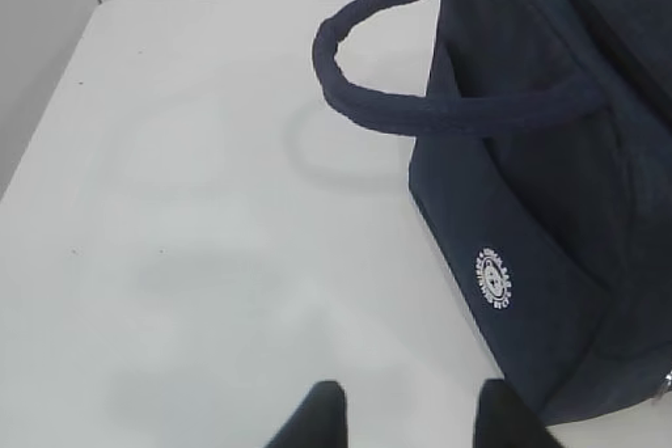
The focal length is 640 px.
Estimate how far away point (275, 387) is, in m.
0.379
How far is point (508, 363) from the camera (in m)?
0.367
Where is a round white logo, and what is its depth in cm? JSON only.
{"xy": [493, 277], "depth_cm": 35.6}
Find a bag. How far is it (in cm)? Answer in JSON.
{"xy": [615, 163], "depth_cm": 25.9}
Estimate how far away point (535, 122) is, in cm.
26.0
